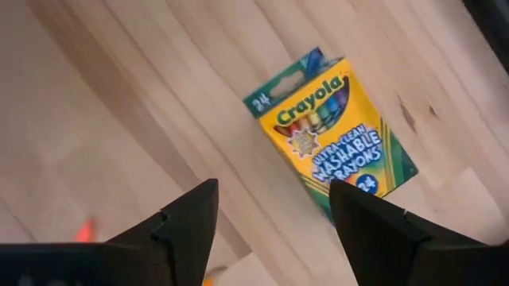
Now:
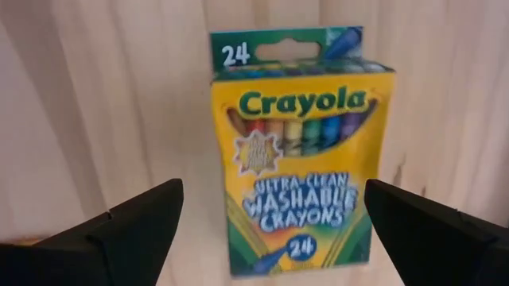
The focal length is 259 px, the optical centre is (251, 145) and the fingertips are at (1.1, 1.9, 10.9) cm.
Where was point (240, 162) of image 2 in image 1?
[297, 152]
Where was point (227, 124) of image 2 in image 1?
[277, 134]
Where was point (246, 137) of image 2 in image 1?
[291, 136]
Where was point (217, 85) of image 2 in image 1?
[261, 118]
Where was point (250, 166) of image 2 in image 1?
[304, 151]
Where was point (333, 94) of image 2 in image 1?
[321, 87]
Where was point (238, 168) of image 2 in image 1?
[298, 156]
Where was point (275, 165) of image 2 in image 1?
[317, 143]
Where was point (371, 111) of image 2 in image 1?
[348, 83]
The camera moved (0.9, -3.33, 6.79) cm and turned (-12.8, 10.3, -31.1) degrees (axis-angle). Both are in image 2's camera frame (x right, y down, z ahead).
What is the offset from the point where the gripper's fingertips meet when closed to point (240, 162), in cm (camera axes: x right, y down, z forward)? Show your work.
Same point in image 1: (297, 152)
Lens distortion: small
Corrected for the turn = (297, 152) rotated by (12.8, -10.3, 31.1) degrees = (258, 107)
Parallax in y = 107 - 162 = -55 px
Pixels from centre = 107 - 145 = -38 px
Depth = (focal length · move down - pixels from centre · move ahead) / parallax = (259 · (-3.33) - (-38) · 6.79) / (-55) = (-862.47 - (-258.02)) / (-55) = -604.45 / (-55) = 11.0 cm
Right of the camera = (x - centre x) · depth / focal length = (240 - 251) · 11.0 / 259 = -0.5 cm
Down from the camera = (y - centre y) · depth / focal length = (162 - 145) · 11.0 / 259 = 0.7 cm
From the fingertips = (right, down, depth) - fingertips = (-0.5, 0.7, 11.0) - (1.1, 1.9, 10.9) = (-1.6, -1.2, 0.1) cm
Between the fingers? maybe
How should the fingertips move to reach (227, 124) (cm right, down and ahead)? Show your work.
Same point in image 1: (277, 134)
Lens distortion: small
Corrected for the turn = (277, 134) rotated by (12.8, -10.3, 31.1) degrees = (250, 80)
Parallax in y = 80 - 124 = -44 px
Pixels from centre = 80 - 145 = -65 px
Depth = (focal length · move down - pixels from centre · move ahead) / parallax = (259 · (-3.33) - (-65) · 6.79) / (-44) = (-862.47 - (-441.35)) / (-44) = -421.12 / (-44) = 9.6 cm
Right of the camera = (x - centre x) · depth / focal length = (227 - 251) · 9.6 / 259 = -0.9 cm
Down from the camera = (y - centre y) · depth / focal length = (124 - 145) · 9.6 / 259 = -0.8 cm
From the fingertips = (right, down, depth) - fingertips = (-0.9, -0.8, 9.6) - (1.1, 1.9, 10.9) = (-2.0, -2.7, -1.3) cm
Between the fingers? no
